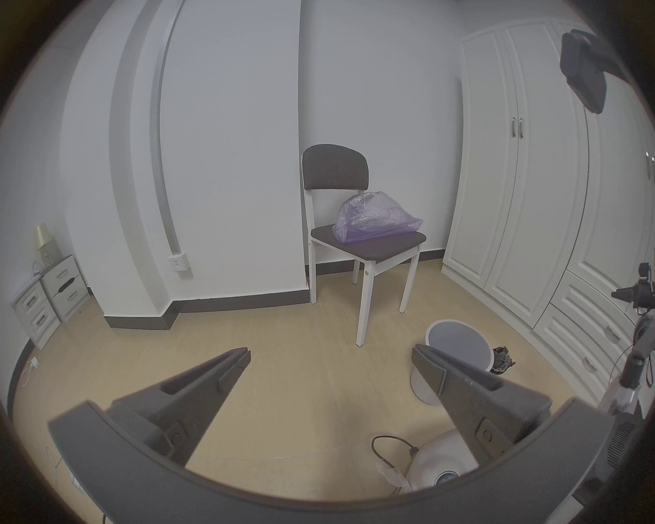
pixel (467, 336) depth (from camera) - 48.7 cm
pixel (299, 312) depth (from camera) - 90.8 cm
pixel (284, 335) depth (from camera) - 77.2 cm
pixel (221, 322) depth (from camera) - 81.5 cm
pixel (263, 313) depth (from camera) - 89.1 cm
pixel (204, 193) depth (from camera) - 64.1 cm
